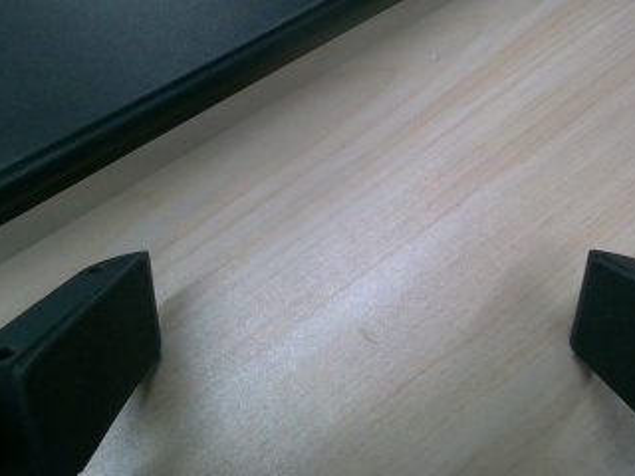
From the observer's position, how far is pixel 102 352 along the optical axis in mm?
70

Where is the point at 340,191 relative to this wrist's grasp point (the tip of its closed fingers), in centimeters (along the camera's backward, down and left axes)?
(-1.9, -2.2, 0.4)

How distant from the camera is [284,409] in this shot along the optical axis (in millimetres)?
106

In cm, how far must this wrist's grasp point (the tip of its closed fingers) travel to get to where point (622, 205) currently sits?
8.5

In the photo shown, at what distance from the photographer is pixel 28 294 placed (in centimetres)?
10.6

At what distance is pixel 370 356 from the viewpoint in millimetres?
111

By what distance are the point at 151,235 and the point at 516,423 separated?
11.2 cm

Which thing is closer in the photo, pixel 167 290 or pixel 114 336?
pixel 114 336

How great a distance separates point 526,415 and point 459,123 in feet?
0.298

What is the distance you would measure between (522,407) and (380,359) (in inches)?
1.45

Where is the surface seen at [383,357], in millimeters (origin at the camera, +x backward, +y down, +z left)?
(-111, 31, -17)

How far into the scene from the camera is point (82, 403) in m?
0.065

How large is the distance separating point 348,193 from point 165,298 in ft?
0.202

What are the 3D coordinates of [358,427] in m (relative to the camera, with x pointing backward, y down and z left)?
(-0.104, 0.046, -0.010)

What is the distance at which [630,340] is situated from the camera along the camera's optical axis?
78 mm

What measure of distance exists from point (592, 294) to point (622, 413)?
0.038m

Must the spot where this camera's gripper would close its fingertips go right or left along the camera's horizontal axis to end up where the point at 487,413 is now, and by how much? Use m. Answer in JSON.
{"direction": "right", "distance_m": 0.031}

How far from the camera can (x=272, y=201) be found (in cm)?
13.1

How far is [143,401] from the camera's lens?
10.0 centimetres

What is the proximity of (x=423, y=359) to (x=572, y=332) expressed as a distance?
0.118 feet

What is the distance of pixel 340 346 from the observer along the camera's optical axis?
0.112 m

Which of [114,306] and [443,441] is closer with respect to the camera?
[114,306]

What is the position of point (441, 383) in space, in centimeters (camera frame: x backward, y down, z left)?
(-10.8, 3.7, -3.1)

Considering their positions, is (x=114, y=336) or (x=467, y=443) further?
(x=467, y=443)
